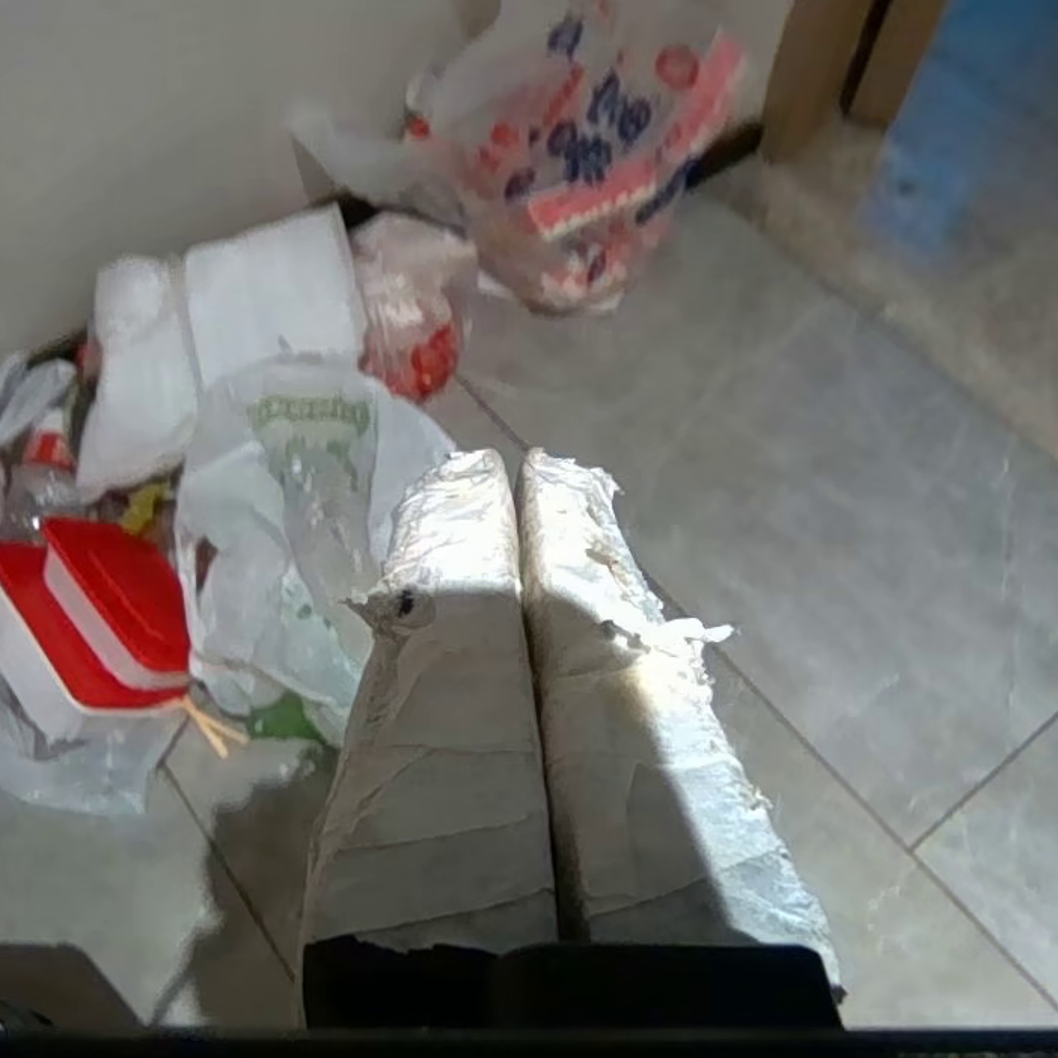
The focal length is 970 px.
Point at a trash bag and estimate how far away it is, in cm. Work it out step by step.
Location: (311, 448)
Endpoints: (219, 703), (350, 368)
Size in the image = sqrt((350 - 219)^2 + (703 - 368)^2) = 360 px
Actual size: about 25.9 cm
Distance = focal length * actual size / size in the image = 970 * 25.9 / 360 = 69.8 cm
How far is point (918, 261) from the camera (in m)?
1.01
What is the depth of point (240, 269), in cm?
81.8
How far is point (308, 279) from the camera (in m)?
0.81
